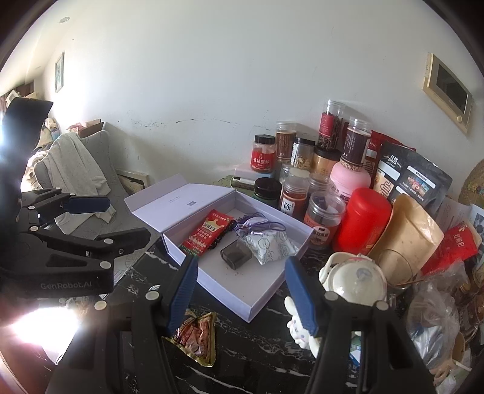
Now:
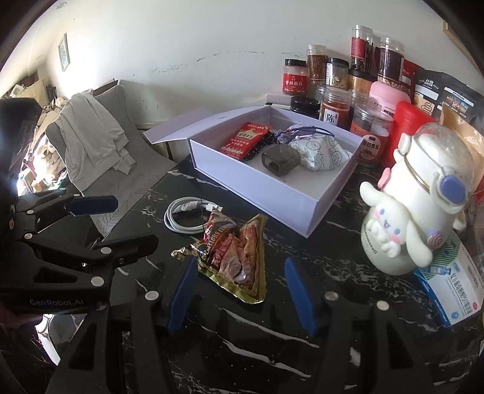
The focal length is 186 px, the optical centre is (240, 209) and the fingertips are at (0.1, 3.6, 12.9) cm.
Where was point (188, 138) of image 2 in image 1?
[161, 231]
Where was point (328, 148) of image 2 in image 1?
[278, 243]
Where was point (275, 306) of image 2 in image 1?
[223, 367]
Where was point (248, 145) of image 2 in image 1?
[211, 238]
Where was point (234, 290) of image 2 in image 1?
[195, 358]
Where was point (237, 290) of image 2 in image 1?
[197, 358]
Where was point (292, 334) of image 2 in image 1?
[233, 384]
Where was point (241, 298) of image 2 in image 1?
[199, 362]
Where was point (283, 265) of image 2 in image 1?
[229, 342]
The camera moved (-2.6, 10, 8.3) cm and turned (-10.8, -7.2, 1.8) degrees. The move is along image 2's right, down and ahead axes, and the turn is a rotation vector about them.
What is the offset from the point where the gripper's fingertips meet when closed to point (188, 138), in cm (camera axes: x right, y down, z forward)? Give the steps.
Same point in image 1: (161, 231)
Lens distortion: too large to triangulate
Depth: about 28.6 cm
Right of the camera: about -8.7 cm
Down from the camera: about -11.9 cm
From the fingertips = (right, down, depth) - fingertips = (-8.7, -11.9, 28.6) - (0.1, 3.6, 12.9) = (-8.8, -15.5, 15.7) cm
Between the fingers? no
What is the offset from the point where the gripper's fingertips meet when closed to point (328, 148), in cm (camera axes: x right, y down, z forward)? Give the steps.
Same point in image 1: (278, 243)
Lens distortion: too large to triangulate
Depth: about 28.0 cm
Right of the camera: about 14.9 cm
Down from the camera: about -10.4 cm
From the fingertips = (right, down, depth) - fingertips = (14.9, -10.4, 28.0) - (0.1, 3.6, 12.9) = (14.8, -14.0, 15.1) cm
Between the fingers? no
